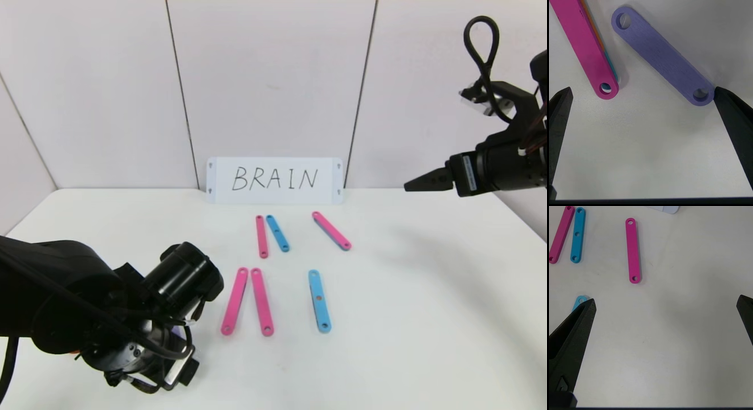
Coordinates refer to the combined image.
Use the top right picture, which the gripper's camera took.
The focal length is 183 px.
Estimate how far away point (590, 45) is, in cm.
12.8
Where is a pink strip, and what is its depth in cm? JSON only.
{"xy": [583, 45], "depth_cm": 12.9}
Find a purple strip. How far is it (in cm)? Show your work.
Pixel: (662, 57)
Endpoints: (614, 11), (711, 101)
Span in pixels = sqrt((711 - 614)^2 + (101 - 11)^2) = 132 px
True span: about 8.9 cm
Distance = focal length * true span / span in pixels = 183 * 8.9 / 132 = 12.3 cm
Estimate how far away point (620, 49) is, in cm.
13.4
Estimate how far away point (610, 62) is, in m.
0.139
